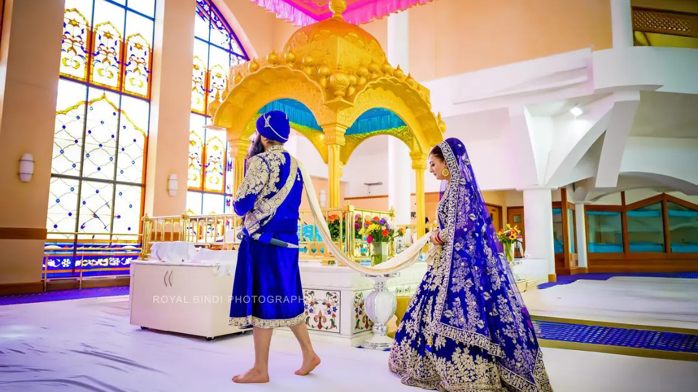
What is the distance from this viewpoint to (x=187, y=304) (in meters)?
3.98

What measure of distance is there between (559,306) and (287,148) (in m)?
8.81

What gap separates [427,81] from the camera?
36.2ft

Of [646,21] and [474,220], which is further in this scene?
[646,21]

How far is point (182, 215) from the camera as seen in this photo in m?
4.70

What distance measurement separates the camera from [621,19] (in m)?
8.60

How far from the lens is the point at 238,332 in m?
4.17

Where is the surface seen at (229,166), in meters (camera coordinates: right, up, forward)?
(-3.36, 0.82, 12.28)

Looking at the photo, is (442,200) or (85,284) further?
(85,284)

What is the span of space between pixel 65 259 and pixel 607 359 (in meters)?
9.19

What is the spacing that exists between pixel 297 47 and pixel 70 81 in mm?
6499

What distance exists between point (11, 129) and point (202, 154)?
444 centimetres

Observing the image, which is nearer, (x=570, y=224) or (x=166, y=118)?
(x=166, y=118)

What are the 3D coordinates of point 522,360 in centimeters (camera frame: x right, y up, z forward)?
(97, -92, 243)

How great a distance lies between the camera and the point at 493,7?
413 inches

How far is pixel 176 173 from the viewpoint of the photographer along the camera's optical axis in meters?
10.4

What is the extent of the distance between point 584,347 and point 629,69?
6.81 m

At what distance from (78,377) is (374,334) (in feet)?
7.23

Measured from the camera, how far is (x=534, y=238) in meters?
11.0

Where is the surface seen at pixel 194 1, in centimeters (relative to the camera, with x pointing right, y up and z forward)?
(-395, 500, 1116)

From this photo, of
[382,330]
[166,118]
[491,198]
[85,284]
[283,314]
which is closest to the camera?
[283,314]

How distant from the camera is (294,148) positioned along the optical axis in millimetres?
12852

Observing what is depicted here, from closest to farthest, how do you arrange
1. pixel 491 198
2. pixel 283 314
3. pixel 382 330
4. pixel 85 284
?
1. pixel 283 314
2. pixel 382 330
3. pixel 85 284
4. pixel 491 198
